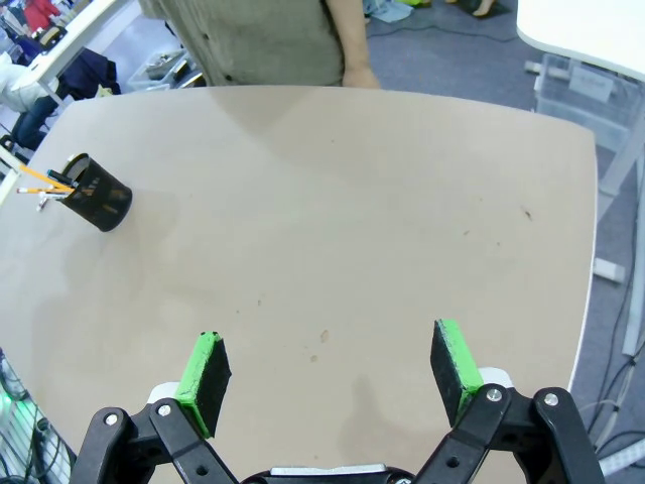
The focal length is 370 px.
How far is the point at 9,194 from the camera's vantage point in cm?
72.8

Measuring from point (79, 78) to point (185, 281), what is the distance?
2.626 meters

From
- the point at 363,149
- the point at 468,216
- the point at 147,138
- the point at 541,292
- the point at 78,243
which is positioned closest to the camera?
the point at 541,292

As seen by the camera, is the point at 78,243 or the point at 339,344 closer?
the point at 339,344

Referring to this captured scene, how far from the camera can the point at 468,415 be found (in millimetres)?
90

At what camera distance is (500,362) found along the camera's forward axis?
273 mm

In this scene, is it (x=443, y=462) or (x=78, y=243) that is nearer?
(x=443, y=462)

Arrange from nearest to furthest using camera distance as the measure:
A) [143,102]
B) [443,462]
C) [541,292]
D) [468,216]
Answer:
[443,462]
[541,292]
[468,216]
[143,102]

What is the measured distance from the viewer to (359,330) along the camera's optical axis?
323mm

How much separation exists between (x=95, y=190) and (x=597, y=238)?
4.748ft

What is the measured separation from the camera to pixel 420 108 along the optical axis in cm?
40.7

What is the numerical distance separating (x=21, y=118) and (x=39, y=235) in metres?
2.510

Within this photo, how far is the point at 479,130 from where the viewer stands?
14.62 inches

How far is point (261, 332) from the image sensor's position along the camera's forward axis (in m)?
0.350

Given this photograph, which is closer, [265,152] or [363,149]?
[363,149]

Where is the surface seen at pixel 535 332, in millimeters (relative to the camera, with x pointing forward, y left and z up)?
(274, -184, -71)

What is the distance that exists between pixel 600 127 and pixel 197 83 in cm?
213.3

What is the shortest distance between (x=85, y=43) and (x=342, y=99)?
1852 mm

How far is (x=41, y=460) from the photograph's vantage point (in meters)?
0.508

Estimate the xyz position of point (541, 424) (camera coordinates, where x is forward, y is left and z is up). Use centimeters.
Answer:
(8.5, -6.4, -5.1)

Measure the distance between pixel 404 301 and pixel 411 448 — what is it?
130 millimetres

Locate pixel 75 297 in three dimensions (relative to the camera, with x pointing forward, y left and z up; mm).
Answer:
(457, 373, -72)

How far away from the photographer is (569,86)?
1.306m
